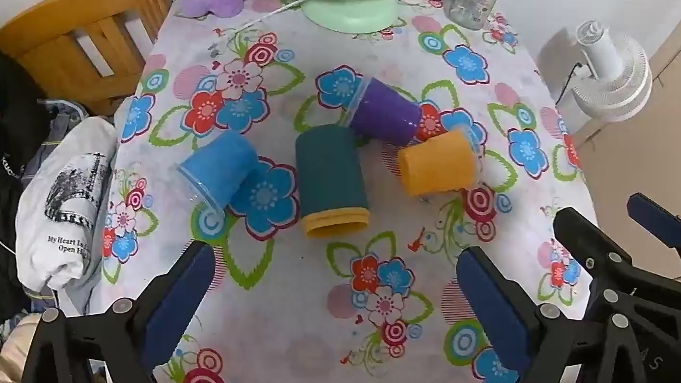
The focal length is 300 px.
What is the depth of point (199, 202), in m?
0.316
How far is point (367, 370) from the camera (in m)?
0.247
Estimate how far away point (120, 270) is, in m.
0.268
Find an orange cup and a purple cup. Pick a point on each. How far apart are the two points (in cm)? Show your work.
Orange cup: at (444, 163), depth ≈ 29.2 cm
Purple cup: at (380, 113), depth ≈ 31.7 cm
Difference across the image ≈ 8.4 cm
Depth difference = 31.7 - 29.2 = 2.5 cm
Straight-line distance = √(difference across the image² + depth difference²) = √(8.4² + 2.5²) = 8.8 cm
